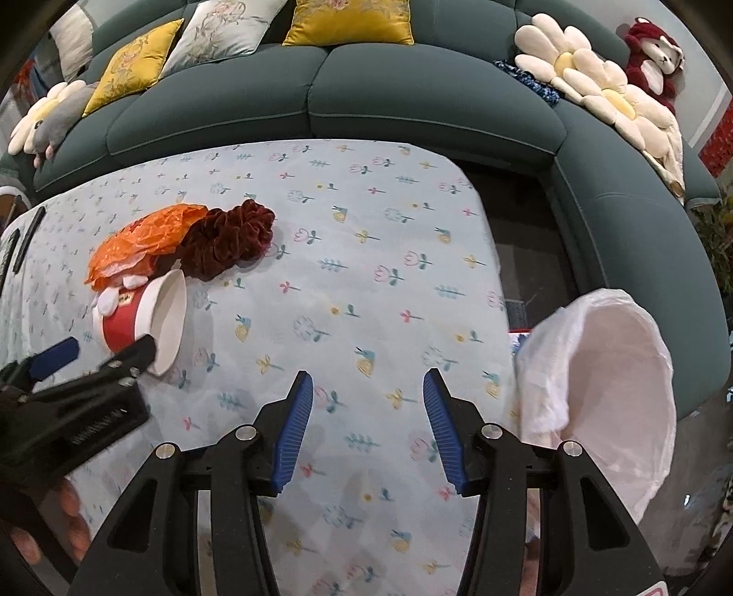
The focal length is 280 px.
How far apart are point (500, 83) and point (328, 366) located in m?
0.86

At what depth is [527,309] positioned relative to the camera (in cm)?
73.0

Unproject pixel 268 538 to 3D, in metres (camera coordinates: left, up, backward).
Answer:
(0.070, -0.161, -0.142)

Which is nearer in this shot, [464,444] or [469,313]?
[464,444]

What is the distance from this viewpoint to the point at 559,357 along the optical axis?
17.5 centimetres

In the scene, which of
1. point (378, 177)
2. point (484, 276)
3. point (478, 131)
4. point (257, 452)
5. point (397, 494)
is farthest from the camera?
point (478, 131)

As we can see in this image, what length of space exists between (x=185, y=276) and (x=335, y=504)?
225 millimetres

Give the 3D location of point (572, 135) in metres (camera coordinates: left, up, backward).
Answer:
(-0.571, 0.484, -0.529)

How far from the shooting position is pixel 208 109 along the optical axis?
511 millimetres

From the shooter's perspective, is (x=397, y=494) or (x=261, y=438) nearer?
(x=261, y=438)

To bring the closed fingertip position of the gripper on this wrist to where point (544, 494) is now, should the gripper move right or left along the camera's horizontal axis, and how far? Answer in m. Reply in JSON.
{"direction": "right", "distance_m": 0.052}

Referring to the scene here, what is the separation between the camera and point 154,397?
0.17 meters

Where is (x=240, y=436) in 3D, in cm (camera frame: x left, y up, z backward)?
(3.7, -3.7, -7.1)

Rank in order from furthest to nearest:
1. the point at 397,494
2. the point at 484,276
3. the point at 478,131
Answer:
the point at 478,131
the point at 484,276
the point at 397,494

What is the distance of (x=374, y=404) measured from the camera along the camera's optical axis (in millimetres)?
189

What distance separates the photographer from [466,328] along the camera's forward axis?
214 millimetres

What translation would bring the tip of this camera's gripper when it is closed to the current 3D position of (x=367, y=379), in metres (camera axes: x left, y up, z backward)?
(0.002, -0.013, -0.066)

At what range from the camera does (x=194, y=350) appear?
0.636ft

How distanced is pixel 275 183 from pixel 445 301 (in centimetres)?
20.8

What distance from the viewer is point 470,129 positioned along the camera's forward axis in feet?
1.87

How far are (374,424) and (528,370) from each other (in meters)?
0.12

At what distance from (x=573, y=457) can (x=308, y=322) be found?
7.34 inches

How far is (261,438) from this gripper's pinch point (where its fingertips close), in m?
0.07

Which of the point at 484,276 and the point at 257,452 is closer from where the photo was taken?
the point at 257,452

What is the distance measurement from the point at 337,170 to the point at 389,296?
0.16m

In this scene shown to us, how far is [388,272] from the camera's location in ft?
0.76

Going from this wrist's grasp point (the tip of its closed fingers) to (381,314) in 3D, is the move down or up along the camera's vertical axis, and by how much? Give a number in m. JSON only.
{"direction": "up", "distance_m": 0.032}
